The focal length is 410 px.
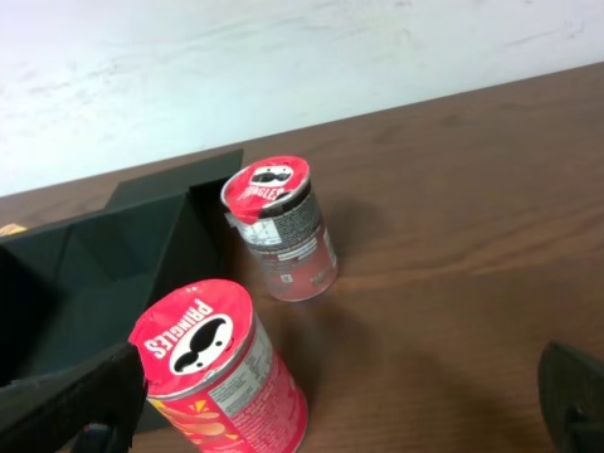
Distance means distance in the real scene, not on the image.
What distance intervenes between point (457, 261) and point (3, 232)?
0.583 meters

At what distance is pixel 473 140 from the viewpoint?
45.8 centimetres

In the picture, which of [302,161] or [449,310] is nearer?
[449,310]

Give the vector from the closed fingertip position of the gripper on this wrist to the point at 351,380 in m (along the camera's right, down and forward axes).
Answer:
(0.026, 0.068, 0.175)

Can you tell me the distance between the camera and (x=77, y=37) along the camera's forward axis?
0.587 m

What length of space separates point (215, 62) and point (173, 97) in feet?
0.295

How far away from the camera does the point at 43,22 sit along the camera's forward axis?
0.579 metres

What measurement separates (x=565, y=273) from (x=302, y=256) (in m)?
0.194

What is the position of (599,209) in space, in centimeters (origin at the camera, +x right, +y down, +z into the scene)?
(24.9, -1.4, 32.0)

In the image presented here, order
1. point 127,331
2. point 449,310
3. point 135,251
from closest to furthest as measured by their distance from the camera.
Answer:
1. point 449,310
2. point 127,331
3. point 135,251

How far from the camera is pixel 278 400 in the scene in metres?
0.225

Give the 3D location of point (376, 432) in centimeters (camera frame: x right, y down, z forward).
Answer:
(4.5, 12.2, 23.9)

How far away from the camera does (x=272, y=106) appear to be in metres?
0.617

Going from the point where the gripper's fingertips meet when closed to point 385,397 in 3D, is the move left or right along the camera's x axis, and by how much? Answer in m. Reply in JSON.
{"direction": "right", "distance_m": 0.045}

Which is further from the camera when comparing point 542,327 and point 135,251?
point 135,251

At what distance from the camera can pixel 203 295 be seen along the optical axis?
0.754ft

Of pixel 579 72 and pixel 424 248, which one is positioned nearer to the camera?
pixel 424 248

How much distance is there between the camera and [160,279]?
28.9 cm

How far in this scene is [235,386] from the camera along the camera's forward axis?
0.196 metres

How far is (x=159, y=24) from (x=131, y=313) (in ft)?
1.304

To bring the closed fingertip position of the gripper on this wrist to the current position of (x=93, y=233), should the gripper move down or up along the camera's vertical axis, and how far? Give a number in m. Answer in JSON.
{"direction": "up", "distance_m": 0.028}

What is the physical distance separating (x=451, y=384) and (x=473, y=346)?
1.25 inches

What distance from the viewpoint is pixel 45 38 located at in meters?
0.593

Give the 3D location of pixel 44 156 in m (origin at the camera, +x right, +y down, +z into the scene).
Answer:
(-0.429, -0.117, 0.714)

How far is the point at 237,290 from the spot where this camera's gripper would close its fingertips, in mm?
136

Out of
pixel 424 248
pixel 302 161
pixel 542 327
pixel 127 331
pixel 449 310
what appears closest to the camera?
pixel 542 327

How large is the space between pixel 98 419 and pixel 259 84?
569 millimetres
